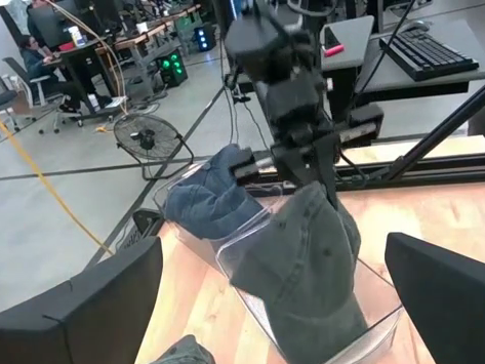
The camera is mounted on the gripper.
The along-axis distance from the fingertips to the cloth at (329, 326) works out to 18.8 centimeters.
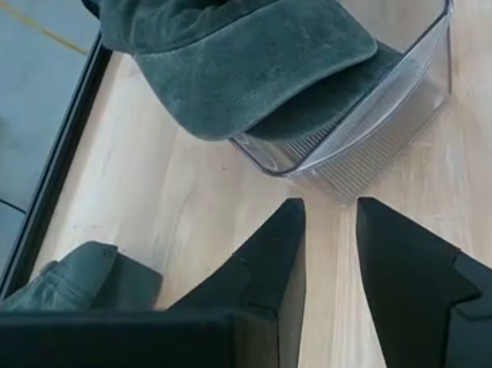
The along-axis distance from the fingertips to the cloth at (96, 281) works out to 18.4 centimeters.
